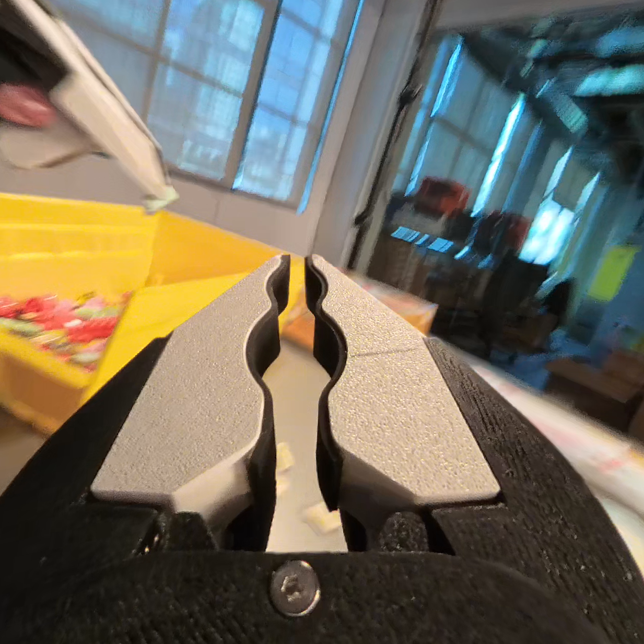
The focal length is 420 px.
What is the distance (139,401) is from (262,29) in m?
3.631

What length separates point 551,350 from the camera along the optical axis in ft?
14.560

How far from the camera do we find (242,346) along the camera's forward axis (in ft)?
0.305

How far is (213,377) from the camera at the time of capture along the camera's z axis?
3.36 inches

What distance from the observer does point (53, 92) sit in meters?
0.164

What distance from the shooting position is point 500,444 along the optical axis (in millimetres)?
75

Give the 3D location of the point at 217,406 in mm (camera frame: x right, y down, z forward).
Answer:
(-20, 16, 79)

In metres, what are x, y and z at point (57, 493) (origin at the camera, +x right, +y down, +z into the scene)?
(-0.041, 0.026, 0.064)

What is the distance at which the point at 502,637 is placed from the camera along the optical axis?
1.95 inches

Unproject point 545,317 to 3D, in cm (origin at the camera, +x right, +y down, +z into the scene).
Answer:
(224.4, -7.3, 442.7)

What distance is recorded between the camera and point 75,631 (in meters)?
0.047

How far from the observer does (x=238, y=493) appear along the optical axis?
72mm

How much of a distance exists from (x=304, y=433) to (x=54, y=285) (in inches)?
10.86

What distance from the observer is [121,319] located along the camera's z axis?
0.198 meters
